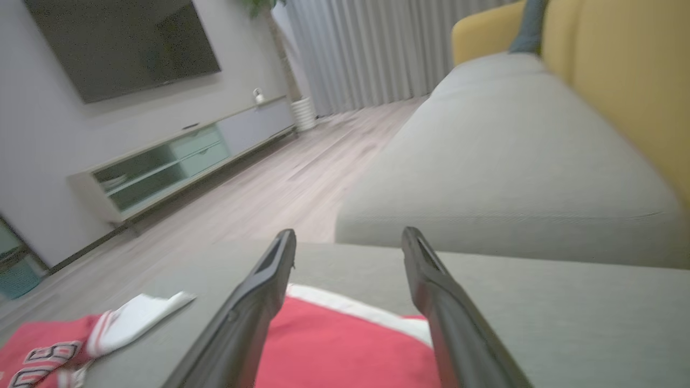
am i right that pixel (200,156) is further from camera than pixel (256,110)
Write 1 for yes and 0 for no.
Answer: 0
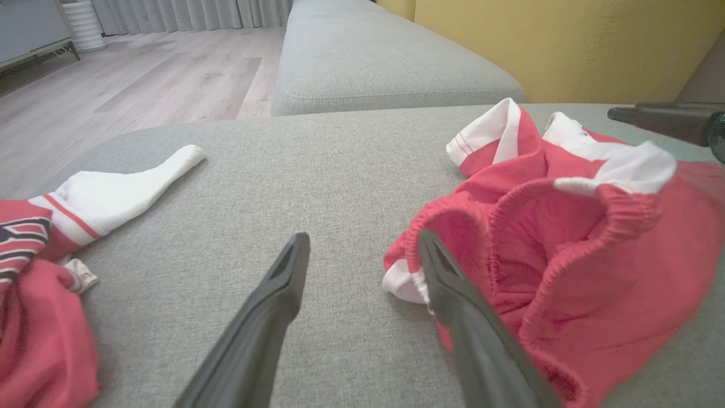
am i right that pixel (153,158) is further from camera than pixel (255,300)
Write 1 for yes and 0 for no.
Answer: 1
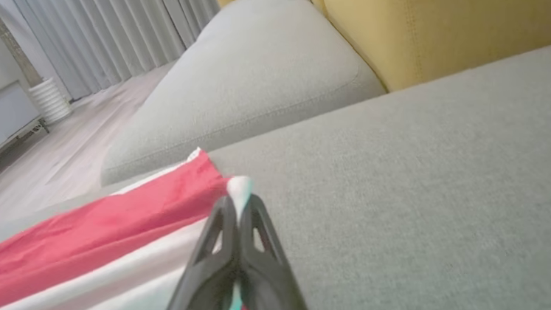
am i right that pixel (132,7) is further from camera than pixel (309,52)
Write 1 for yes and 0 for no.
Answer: 1
